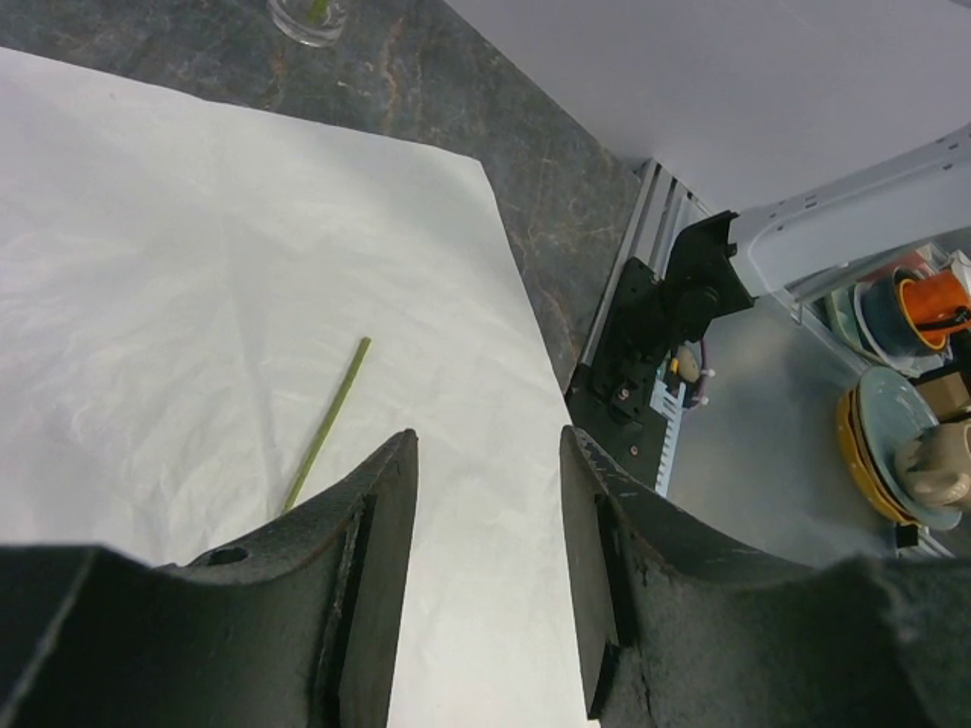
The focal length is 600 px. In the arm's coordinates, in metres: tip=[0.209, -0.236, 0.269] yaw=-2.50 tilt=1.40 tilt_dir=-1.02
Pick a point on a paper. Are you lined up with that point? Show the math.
Paper: at (204, 254)
Where the gripper would land if it went straight down: (272, 580)
Offset right in the image ≈ -0.083 m
Offset up in the image ≈ 0.205 m
Image right, in the arm's axes = (cos(yaw), sin(yaw)) = (cos(-2.50), sin(-2.50)) = (-0.801, -0.598)
Image up, in the arm's axes = (-sin(yaw), cos(yaw)) = (0.598, -0.801)
Move = offset right × image right + offset up × image up = -0.083 × (-0.801, -0.598) + 0.205 × (0.598, -0.801) = (0.189, -0.115) m
New position = tip + move = (0.209, -0.236) + (0.189, -0.115) = (0.398, -0.351) m
Length of the move = √(0.189² + (-0.115)²) = 0.221 m
Lined up (within 0.02 m)? 0.221 ≥ 0.02, so no
